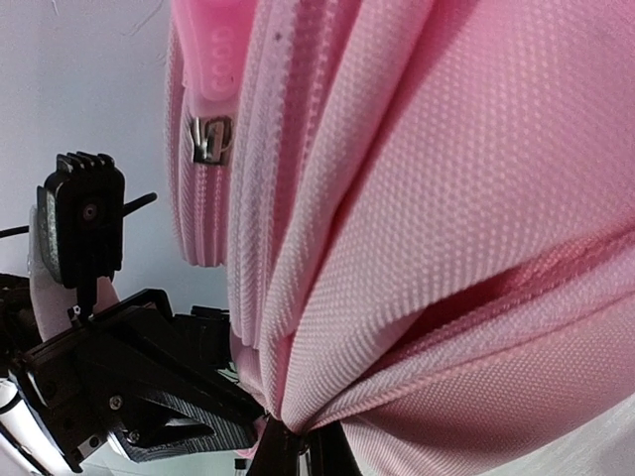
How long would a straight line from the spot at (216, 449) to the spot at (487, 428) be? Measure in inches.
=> About 4 inches, straight-line.
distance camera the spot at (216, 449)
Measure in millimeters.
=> Depth: 120 millimeters.
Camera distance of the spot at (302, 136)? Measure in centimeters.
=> About 6 centimeters.
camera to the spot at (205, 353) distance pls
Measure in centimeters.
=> Somewhere near 44 centimeters.
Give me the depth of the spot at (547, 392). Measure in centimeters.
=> About 6 centimeters from the camera.
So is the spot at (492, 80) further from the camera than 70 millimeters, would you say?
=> no
